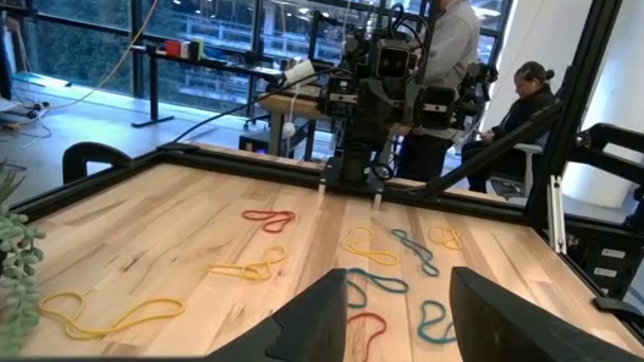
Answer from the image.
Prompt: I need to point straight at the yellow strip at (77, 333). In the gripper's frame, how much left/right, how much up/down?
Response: left 246 mm; down 142 mm

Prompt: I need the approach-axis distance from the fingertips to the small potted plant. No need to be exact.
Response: 194 mm

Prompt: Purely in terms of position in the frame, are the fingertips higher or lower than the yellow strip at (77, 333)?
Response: higher

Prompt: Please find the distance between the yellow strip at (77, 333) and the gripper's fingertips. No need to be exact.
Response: 330 mm

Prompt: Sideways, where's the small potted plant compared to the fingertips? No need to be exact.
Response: left 307 mm

